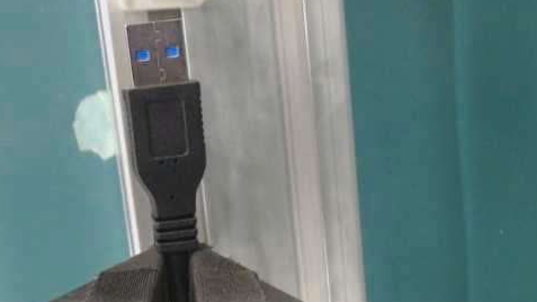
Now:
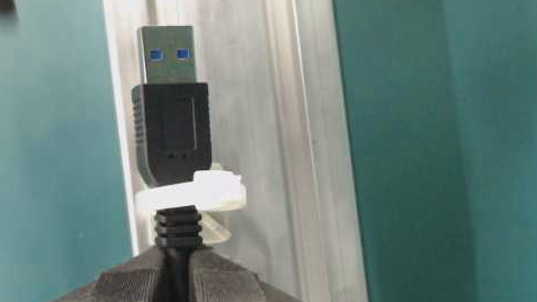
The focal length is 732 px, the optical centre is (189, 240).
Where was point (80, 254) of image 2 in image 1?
[44, 29]
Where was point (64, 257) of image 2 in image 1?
[27, 33]
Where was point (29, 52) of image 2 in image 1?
out of view
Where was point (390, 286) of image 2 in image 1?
[368, 69]
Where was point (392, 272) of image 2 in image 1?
[371, 53]
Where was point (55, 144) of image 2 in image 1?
out of view
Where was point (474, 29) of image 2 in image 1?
out of view
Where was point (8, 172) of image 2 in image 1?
out of view
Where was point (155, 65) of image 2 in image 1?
moved
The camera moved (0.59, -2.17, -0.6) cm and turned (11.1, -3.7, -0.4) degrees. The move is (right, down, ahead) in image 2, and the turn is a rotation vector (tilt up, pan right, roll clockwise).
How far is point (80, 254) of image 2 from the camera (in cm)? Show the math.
Same point in image 1: (44, 29)
Lens distortion: small
Without the rotation = (44, 29) rotated by (-11.1, 3.7, 0.4) degrees = (98, 177)
Shift in y = 177 - 254 = -77 px
Pixels from centre = 177 - 240 = -63 px
Depth = (focal length * move down - pixels from centre * move ahead) / shift = (732 * (-2.17) - (-63) * (-0.6)) / (-77) = (-1588.44 - 37.8) / (-77) = -1626.24 / (-77) = 21.1 cm
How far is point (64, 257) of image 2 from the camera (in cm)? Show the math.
Same point in image 1: (27, 33)
Lens distortion: small
Without the rotation = (27, 33) rotated by (-11.1, 3.7, 0.4) degrees = (82, 181)
Shift in y = 181 - 257 = -76 px
Pixels from centre = 181 - 240 = -59 px
Depth = (focal length * move down - pixels from centre * move ahead) / shift = (732 * (-2.17) - (-59) * (-0.6)) / (-76) = (-1588.44 - 35.4) / (-76) = -1623.84 / (-76) = 21.4 cm
